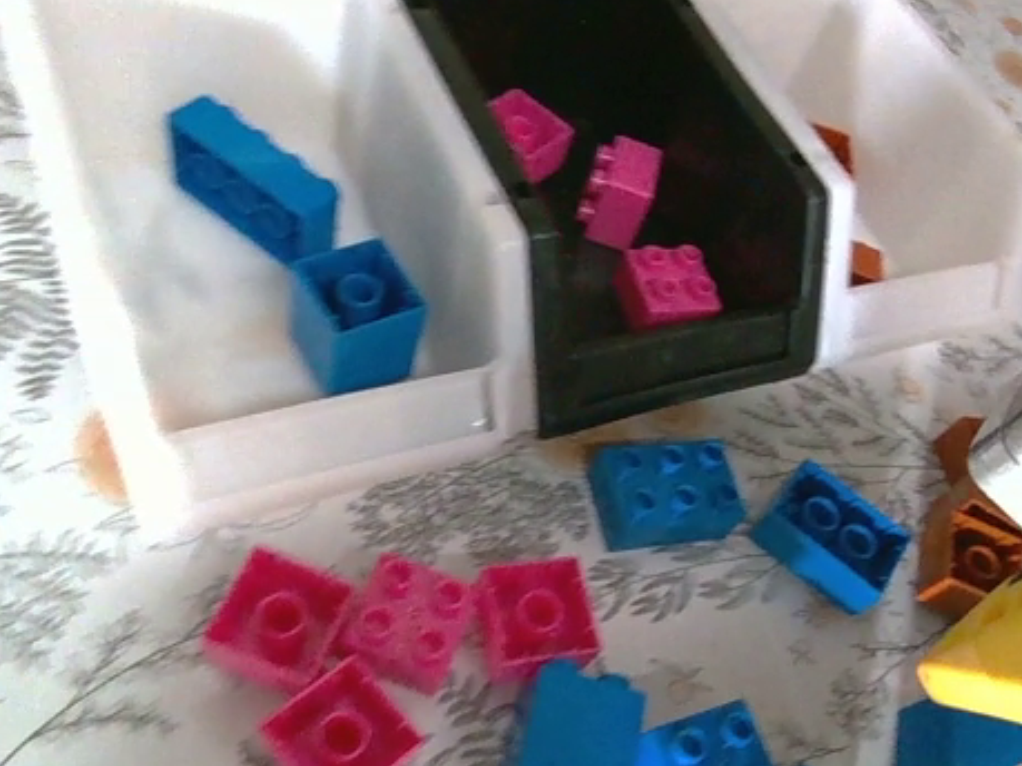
### Zoomed in at the bottom of this image and scrolling up, which of the pink lego near (341, 738) or the blue brick near (820, 526) comes into view first?
the pink lego

### Left or right: which direction should I push the blue brick near (820, 526) to close its gap with the photo's centre line?
left

### Which direction, right or left, would the pink lego near (341, 738) need to go to end up on the other side of the blue brick near (820, 526) as seen by the camera?
right

### Cropping away the upper part of the picture bit by bit, which of the pink lego near (341, 738) or the blue brick near (820, 526) is the last to remain?
the pink lego

### Would pulling the pink lego near (341, 738) toward the pink brick near (533, 604) mean dragging it to the left in the image?
no

